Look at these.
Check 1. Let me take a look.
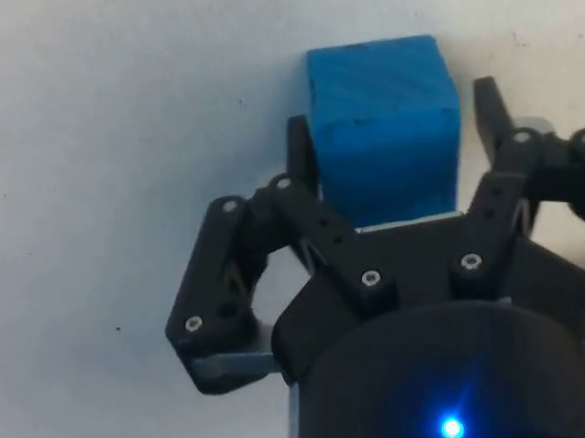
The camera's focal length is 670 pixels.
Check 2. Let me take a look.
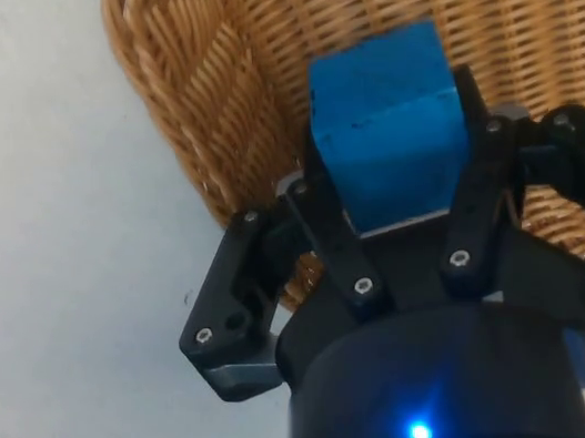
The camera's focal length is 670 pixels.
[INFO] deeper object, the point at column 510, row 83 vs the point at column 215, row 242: the point at column 215, row 242
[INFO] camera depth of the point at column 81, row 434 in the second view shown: 53 centimeters
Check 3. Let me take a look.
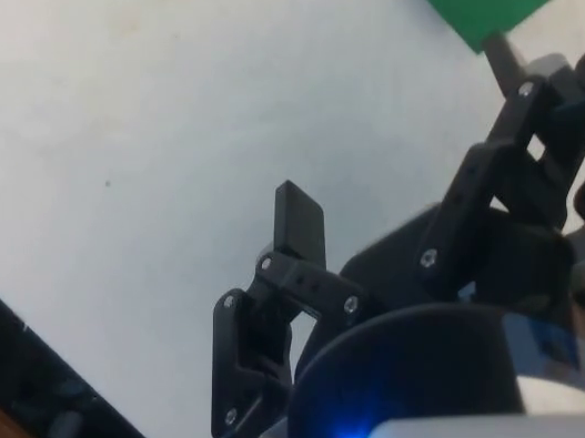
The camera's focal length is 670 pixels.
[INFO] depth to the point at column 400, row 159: 41 centimeters
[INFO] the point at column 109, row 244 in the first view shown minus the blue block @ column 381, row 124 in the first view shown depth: 10 centimeters
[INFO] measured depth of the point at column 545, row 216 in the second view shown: 30 centimeters
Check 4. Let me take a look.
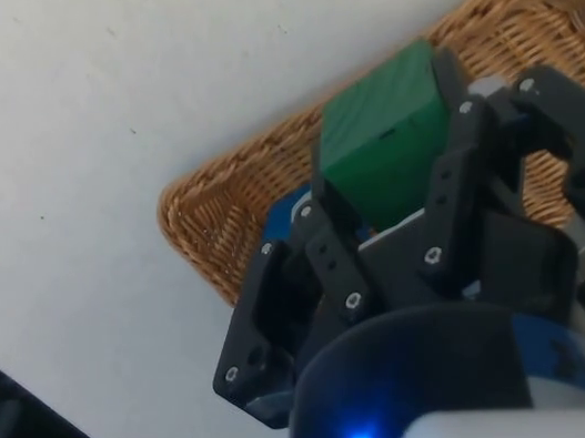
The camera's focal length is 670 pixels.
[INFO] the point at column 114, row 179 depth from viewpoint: 48 centimeters
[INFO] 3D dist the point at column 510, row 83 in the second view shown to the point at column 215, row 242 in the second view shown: 18 centimeters
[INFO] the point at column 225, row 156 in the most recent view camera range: 39 centimeters
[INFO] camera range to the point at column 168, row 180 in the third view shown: 45 centimeters
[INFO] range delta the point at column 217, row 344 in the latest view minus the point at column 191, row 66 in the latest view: 16 centimeters
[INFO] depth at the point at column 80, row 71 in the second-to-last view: 41 centimeters
